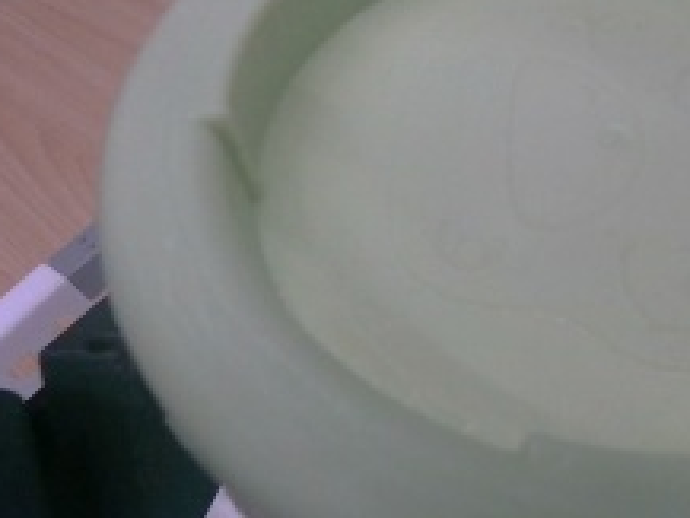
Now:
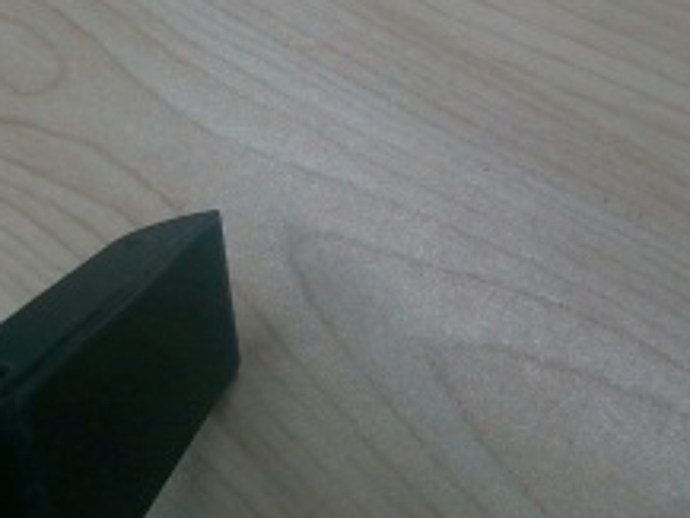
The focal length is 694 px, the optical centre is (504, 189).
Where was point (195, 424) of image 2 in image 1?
on the gripper
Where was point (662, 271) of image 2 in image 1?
out of view
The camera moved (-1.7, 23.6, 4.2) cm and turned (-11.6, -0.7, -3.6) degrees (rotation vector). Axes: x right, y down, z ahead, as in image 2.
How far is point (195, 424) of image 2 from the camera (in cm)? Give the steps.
Match in image 1: it moves with the camera, so can't triangulate
Estimated depth ≈ 7.6 cm
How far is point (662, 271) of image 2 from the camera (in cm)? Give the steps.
Match in image 1: out of view, so can't triangulate
Estimated depth ≈ 10.4 cm
